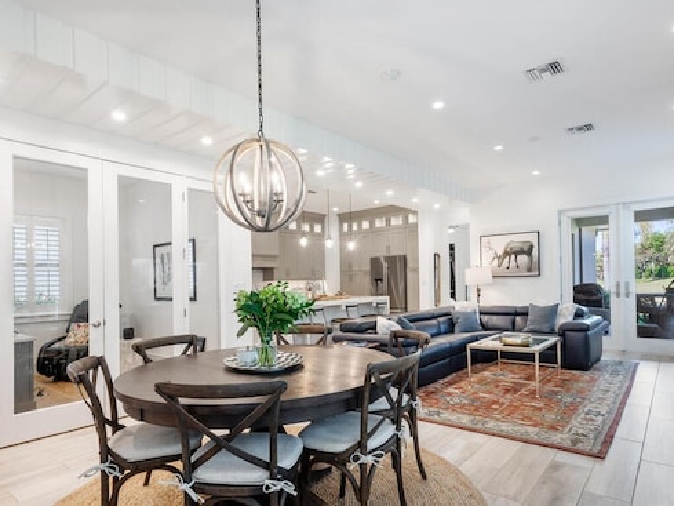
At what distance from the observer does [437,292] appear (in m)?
9.14

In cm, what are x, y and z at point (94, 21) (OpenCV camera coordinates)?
(-158, -150, 288)

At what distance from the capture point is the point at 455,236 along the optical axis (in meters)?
10.0

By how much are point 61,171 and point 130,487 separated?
2.70 m

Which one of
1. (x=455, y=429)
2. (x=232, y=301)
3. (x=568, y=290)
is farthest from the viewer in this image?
(x=568, y=290)

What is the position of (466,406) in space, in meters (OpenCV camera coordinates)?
(1.24, 1.46, 3.89)

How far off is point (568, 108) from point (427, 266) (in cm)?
472

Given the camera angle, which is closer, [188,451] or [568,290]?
[188,451]

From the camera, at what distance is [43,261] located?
3637 millimetres

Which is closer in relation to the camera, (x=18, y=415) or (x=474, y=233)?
(x=18, y=415)

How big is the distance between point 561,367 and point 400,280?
503 cm

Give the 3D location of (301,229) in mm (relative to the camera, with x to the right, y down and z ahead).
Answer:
(-855, -552, 10320)

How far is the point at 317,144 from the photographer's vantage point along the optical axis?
15.7 ft

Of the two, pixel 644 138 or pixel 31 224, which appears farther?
pixel 644 138

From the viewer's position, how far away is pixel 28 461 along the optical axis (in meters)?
3.01

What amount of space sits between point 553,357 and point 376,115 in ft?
12.7

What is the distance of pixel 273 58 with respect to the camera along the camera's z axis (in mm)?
3342

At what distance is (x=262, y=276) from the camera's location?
9.77 metres

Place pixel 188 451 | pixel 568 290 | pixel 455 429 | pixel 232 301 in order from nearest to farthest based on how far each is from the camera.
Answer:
pixel 188 451 → pixel 455 429 → pixel 232 301 → pixel 568 290

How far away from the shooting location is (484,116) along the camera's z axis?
181 inches

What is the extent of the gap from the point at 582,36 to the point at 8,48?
12.5 ft

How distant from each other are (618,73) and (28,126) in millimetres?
4974

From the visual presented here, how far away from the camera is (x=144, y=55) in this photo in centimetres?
327
